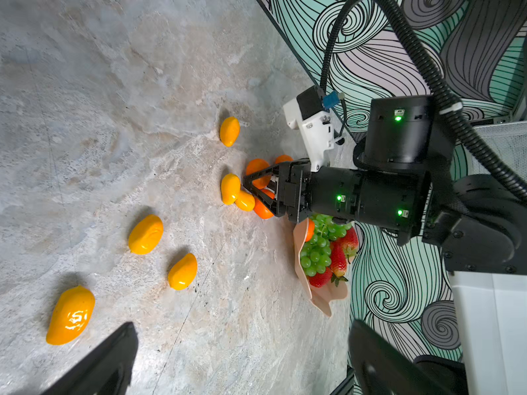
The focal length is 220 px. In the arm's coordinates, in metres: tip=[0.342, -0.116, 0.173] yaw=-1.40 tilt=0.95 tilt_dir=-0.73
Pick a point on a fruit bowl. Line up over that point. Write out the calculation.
Fruit bowl: pixel (320, 296)
Where the gripper would land: (112, 269)
Offset right in the image ~ 0.364 m
Offset up in the image ~ -0.103 m
Image right, in the arm's axes = (cos(yaw), sin(yaw)) = (cos(-1.40), sin(-1.40)) = (0.170, -0.985)
Image up, in the arm's axes = (-sin(yaw), cos(yaw)) = (0.985, 0.170)
Move = offset right * image right + offset up * image up = 0.364 * (0.170, -0.985) + (-0.103) * (0.985, 0.170) = (-0.040, -0.376) m
Goal = tip + move = (0.342, -0.116) + (-0.040, -0.376) = (0.302, -0.492) m
Length of the move = sqrt((-0.040)**2 + (-0.376)**2) = 0.378 m
Lined up to begin with (within 0.02 m)? 0.378 >= 0.02, so no
